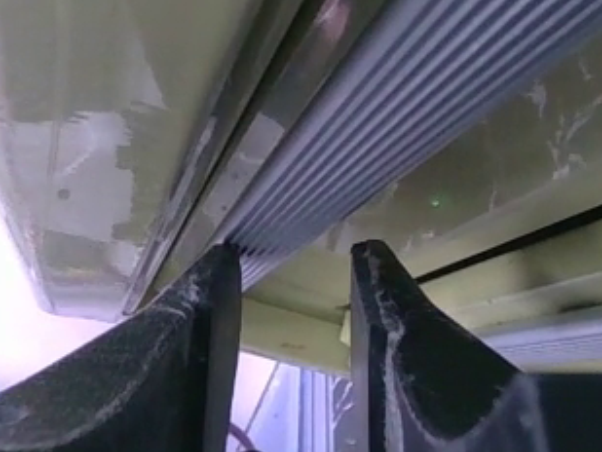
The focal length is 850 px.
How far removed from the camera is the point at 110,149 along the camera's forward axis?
0.367ft

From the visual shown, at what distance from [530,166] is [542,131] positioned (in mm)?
12

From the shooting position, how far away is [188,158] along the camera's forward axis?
0.369ft

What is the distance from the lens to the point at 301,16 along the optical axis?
3.15 inches

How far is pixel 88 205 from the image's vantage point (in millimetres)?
133

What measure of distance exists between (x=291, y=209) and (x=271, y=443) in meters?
0.605

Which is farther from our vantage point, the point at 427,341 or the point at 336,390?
the point at 336,390

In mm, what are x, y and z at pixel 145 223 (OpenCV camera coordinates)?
(-25, -1, 137)

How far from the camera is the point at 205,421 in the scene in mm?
122

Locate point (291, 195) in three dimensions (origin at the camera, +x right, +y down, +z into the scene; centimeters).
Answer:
(-0.1, -0.5, 12.2)

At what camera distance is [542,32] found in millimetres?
72

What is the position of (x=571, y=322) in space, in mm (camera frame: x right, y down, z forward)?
(51, 18, 160)

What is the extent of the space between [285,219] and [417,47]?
5.7 centimetres

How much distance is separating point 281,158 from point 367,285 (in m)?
0.024

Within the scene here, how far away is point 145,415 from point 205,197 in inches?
1.91

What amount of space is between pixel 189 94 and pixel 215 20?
0.016 meters

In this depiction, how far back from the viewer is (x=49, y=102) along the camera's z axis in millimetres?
101

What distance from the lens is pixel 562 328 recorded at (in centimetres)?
16.2

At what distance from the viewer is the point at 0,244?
707 mm
